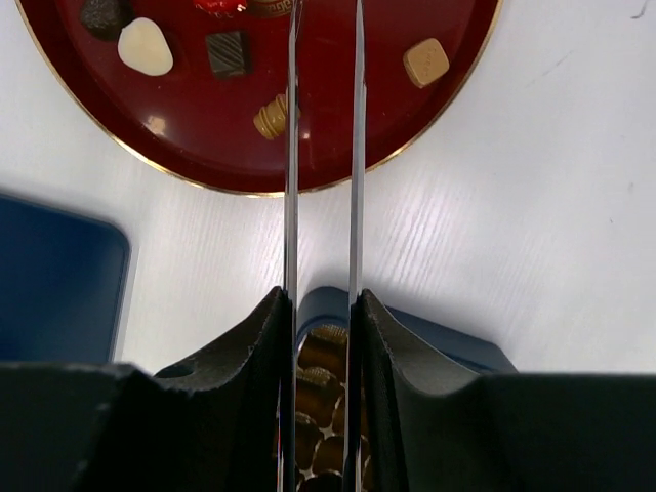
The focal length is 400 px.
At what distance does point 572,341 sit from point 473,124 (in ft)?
0.673

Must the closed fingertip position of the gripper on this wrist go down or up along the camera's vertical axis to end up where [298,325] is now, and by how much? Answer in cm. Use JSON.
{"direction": "down", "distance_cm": 3.8}

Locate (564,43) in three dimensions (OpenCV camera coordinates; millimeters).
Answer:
(161, -139, 273)

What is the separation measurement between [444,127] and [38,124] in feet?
0.952

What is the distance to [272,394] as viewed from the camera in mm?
96

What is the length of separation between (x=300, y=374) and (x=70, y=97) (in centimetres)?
25.3

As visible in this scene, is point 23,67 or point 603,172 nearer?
point 23,67

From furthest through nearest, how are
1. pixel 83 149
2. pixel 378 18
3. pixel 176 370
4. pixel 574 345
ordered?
pixel 574 345 > pixel 83 149 > pixel 378 18 > pixel 176 370

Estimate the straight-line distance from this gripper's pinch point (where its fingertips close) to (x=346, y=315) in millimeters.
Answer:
131

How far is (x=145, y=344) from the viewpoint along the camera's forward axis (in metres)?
0.335

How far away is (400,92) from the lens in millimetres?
277

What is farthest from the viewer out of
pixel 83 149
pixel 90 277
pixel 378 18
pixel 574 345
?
pixel 574 345

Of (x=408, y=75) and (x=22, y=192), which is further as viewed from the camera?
(x=22, y=192)

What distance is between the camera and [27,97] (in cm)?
27.8

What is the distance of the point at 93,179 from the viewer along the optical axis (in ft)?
0.967

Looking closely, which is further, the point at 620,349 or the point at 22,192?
the point at 620,349

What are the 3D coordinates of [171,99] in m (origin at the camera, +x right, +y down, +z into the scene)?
(-0.110, -0.101, 0.277)

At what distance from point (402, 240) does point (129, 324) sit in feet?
0.763

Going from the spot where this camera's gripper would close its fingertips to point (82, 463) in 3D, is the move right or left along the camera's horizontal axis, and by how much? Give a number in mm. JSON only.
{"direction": "left", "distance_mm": 16}

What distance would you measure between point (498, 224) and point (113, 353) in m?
0.332

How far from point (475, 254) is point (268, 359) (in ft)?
0.850

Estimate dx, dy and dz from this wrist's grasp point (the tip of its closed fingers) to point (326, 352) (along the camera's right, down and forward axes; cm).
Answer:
(0.1, 5.6, 13.1)

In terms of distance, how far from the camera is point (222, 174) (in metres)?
0.285

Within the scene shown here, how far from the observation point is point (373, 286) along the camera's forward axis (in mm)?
322

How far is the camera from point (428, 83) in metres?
0.272

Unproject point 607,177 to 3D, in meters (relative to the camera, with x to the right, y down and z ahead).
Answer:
(0.210, -0.051, 0.300)

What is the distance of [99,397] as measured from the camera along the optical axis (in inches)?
1.29
